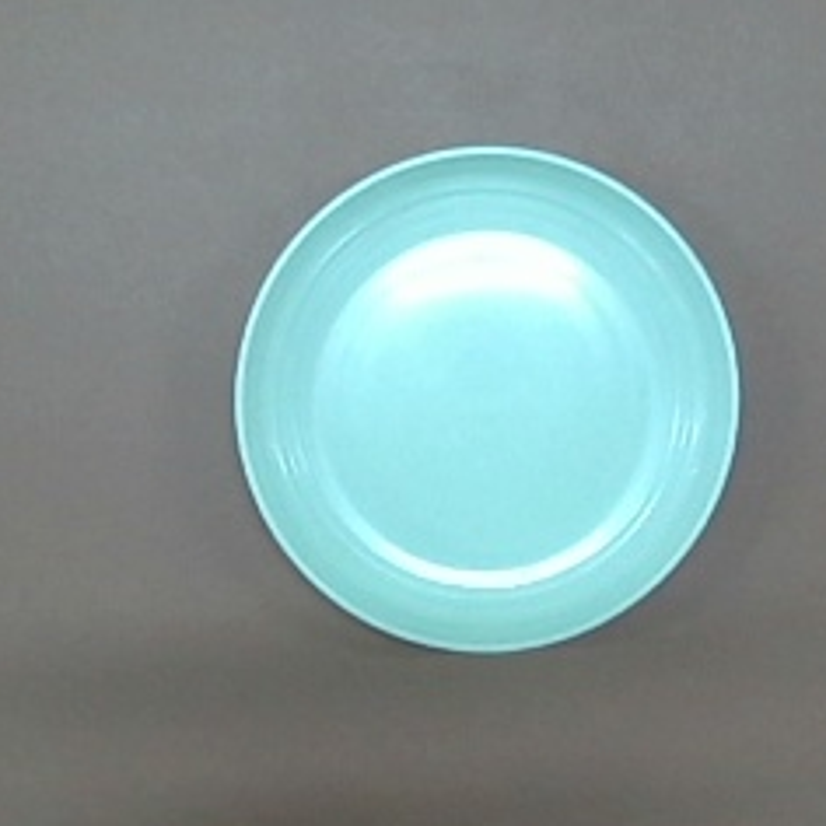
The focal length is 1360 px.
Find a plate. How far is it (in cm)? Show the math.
Position in the image: (484, 386)
Edges: (486, 148), (486, 649)
Apparent span = 649 - 148 = 501 px
Actual span ~ 19.6 cm
Distance = focal length * actual span / apparent span = 1360 * 19.6 / 501 = 53.2 cm
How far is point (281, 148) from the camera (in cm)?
54.0
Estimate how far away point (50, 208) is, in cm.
54.0
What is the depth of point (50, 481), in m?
0.56
